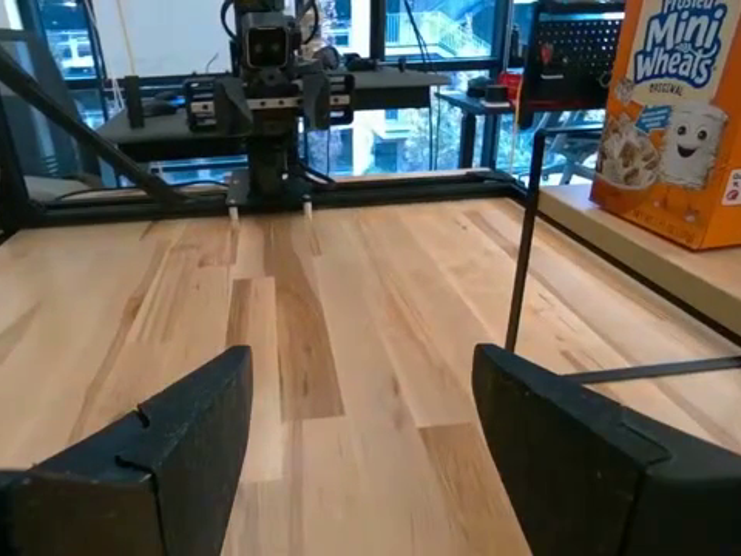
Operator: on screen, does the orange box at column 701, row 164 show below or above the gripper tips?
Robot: In the image, the orange box at column 701, row 164 is above the gripper tips.
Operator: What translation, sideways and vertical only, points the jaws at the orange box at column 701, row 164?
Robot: Depth aside, aligning with the orange box at column 701, row 164 needs a move of 13.8 centimetres to the right and 2.9 centimetres up.
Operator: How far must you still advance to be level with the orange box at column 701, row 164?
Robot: Only counting the approach direction, the orange box at column 701, row 164 is forward of the fingertip plane by 10.2 centimetres.
